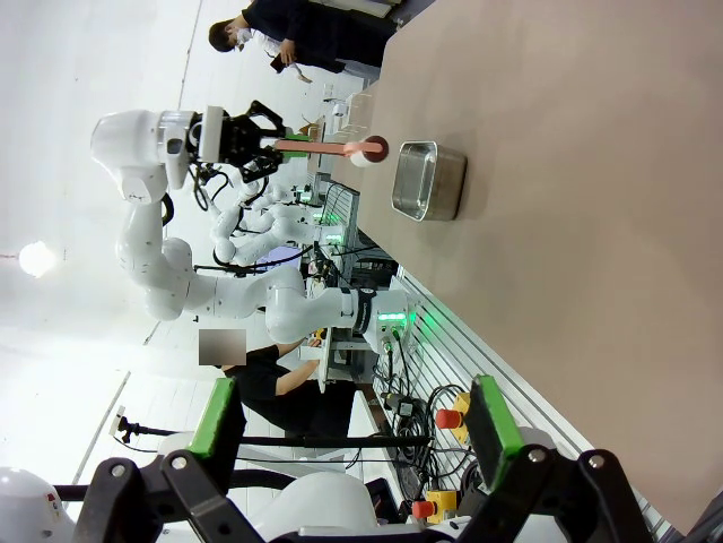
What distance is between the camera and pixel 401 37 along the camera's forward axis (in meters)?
0.973

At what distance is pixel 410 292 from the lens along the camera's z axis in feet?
3.803

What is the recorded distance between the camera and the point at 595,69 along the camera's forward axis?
0.333 metres

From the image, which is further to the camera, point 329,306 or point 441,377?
point 329,306

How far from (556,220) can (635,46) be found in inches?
7.97

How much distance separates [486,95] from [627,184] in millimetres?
317

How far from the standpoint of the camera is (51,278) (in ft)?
12.746

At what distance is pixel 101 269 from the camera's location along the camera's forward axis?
401.5 centimetres

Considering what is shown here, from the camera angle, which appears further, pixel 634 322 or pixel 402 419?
pixel 402 419

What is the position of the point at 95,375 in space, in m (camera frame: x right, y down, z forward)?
(-2.804, 1.004, 3.573)

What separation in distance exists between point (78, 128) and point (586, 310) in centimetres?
491.2

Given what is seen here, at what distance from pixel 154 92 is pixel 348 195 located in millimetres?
2905

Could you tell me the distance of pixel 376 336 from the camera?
44.66 inches

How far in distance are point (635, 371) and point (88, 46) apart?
5.173 metres

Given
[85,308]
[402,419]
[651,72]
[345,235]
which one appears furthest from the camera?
[85,308]

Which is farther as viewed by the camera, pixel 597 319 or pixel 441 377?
pixel 441 377

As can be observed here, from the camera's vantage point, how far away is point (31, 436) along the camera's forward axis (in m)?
2.524

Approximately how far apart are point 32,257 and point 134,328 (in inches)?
59.83

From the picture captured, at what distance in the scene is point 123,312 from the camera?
421.5cm

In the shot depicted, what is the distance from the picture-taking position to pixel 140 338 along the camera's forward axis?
4359mm

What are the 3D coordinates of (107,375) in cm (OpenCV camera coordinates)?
(-267.8, 100.5, 364.1)

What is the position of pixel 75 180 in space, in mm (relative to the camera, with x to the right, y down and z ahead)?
(-3197, -1096, 3666)

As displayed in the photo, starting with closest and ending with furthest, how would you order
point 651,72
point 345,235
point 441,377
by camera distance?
point 651,72 → point 441,377 → point 345,235
